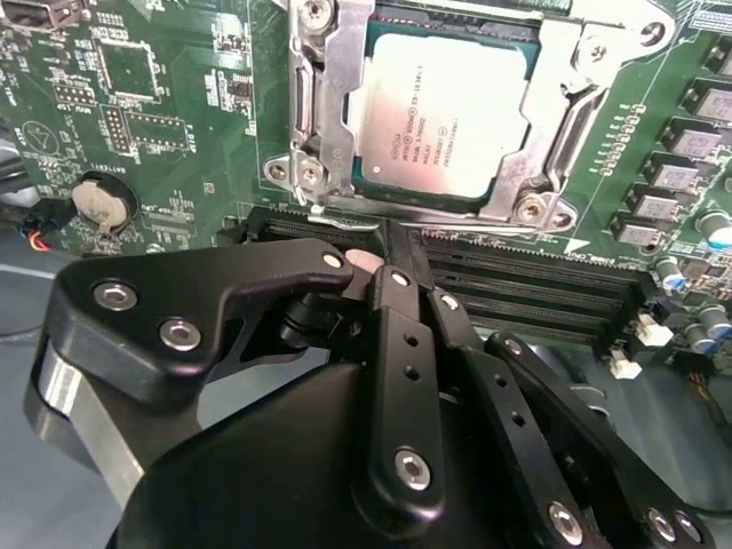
Compute the depth of the spot at (383, 166) in camera coordinates.
a: 8.7 centimetres
b: 13.7 centimetres
c: 3.4 centimetres
d: 5.5 centimetres
b
If you measured straight from the spot at (92, 381) to the spot at (156, 82) with a ruler, what would you get?
a: 22.3 centimetres
b: 10.6 centimetres
c: 47.0 centimetres
b
How far is the spot at (641, 32) to the spot at (302, 82)?
a: 27.7 centimetres
b: 8.7 centimetres
c: 49.5 centimetres
d: 15.5 centimetres
b
What's the as-the-crow-flies distance from the spot at (523, 185) to the spot at (383, 166)?
a: 4.3 centimetres
b: 6.9 centimetres
c: 11.1 centimetres
d: 2.6 centimetres
a
What's the depth to the spot at (156, 82)?
a: 13.8 centimetres
b: 7.5 centimetres
a
Does the gap between the lens and the spot at (302, 82) exceed 25 centimetres?
a: No
b: Yes
a
